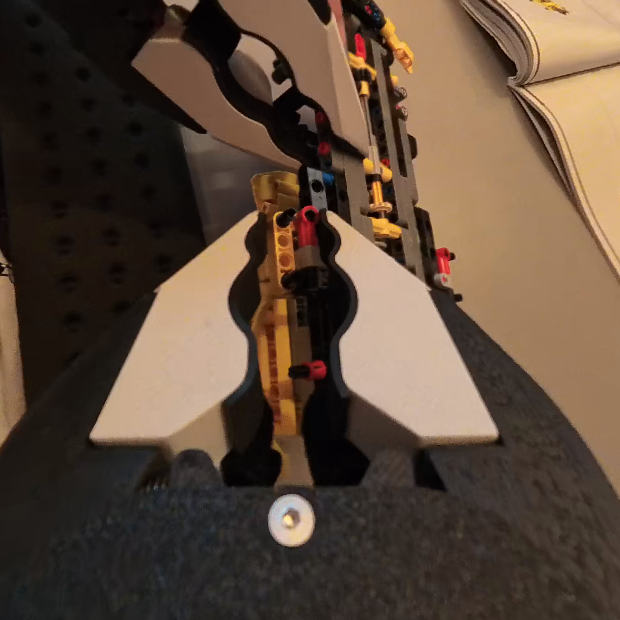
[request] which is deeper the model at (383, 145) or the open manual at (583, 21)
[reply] open manual
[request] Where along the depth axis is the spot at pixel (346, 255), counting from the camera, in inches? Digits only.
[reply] 4.2
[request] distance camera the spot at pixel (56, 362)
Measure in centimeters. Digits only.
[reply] 19.0
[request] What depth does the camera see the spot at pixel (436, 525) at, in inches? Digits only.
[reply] 2.1
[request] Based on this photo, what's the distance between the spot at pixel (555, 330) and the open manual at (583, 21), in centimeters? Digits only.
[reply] 26.3
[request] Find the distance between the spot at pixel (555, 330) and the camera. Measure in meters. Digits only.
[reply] 0.274
